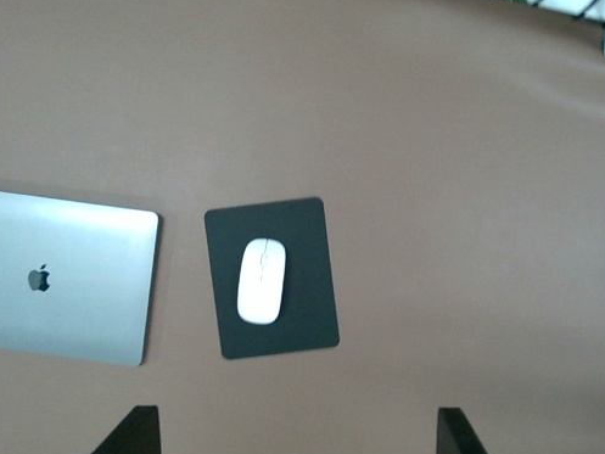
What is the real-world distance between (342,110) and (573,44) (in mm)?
335

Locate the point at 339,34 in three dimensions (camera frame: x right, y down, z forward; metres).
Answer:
(0.051, -0.263, 0.658)

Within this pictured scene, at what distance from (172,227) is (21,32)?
0.334 metres

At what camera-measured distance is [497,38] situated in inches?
25.59

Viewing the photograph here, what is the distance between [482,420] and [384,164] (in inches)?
15.06

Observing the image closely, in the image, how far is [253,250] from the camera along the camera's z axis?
0.633m

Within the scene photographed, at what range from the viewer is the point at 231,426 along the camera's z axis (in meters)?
0.644

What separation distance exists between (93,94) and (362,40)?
375mm

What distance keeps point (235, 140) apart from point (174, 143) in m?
0.083

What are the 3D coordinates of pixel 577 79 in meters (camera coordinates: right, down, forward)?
(0.383, -0.205, 0.644)

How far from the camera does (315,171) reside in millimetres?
652

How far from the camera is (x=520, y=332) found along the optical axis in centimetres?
63.4

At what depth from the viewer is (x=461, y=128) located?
647mm

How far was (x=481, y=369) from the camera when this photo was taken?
634 mm

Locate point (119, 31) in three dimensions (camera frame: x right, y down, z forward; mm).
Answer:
(-248, -266, 668)

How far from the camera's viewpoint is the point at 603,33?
2.117ft

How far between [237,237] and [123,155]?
19.3 cm

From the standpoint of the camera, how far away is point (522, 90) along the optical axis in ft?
2.121
